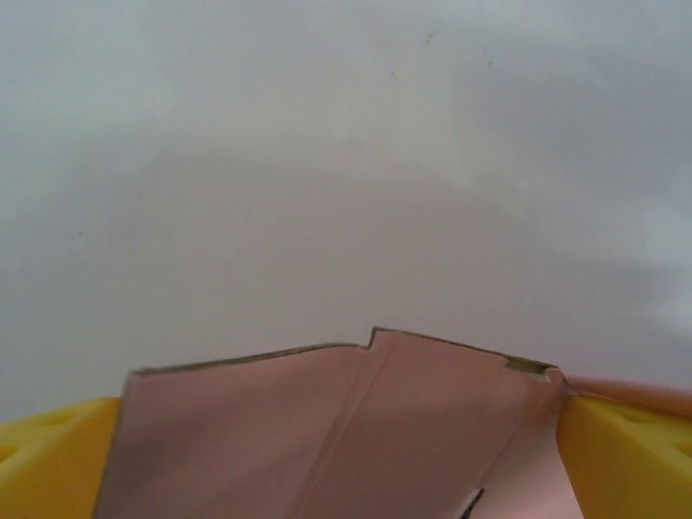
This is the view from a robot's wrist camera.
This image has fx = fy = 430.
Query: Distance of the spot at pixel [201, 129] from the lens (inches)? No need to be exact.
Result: 7 in
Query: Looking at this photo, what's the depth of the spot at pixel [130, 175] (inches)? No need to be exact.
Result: 7 in
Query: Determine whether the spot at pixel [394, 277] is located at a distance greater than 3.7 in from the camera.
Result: Yes
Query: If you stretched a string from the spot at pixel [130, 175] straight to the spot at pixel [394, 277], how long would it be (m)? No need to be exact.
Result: 0.12 m
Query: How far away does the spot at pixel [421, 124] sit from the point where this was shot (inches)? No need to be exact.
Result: 9 in
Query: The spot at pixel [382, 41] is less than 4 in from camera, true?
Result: No
